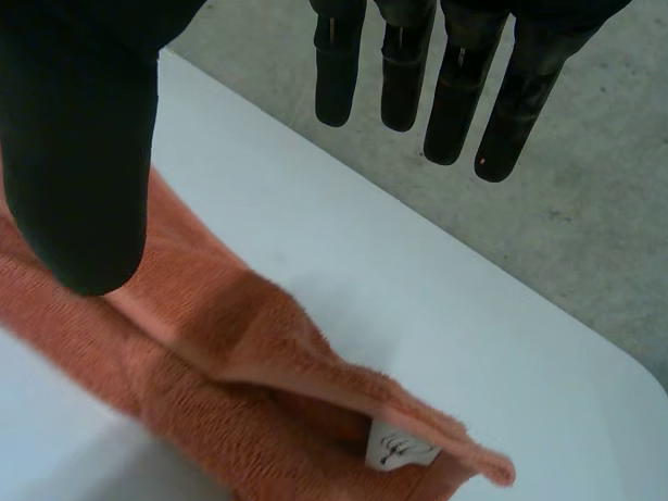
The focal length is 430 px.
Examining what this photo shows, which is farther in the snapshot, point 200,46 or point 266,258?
point 200,46

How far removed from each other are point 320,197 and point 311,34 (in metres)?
0.27

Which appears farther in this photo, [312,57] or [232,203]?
[312,57]

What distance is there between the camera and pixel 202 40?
712 millimetres

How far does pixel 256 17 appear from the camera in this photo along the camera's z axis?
666mm

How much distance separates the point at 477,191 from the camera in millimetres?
621

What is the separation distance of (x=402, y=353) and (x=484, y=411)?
0.269ft

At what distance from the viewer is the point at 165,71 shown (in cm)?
65.2

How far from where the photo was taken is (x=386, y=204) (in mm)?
632

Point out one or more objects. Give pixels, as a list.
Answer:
- white label (401, 449)
- cloth (234, 361)

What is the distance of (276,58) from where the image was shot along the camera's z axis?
0.67 m

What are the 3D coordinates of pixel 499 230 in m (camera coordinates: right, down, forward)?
(0.241, -0.029, 0.627)

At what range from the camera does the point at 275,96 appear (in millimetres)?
694

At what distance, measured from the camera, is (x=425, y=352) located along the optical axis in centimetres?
39.7

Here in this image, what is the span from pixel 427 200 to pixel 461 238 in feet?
0.25

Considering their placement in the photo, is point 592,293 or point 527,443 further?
point 592,293

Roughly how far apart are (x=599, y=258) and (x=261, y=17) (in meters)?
0.61

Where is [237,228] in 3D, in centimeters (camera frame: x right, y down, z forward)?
(-9.5, -2.1, 42.1)
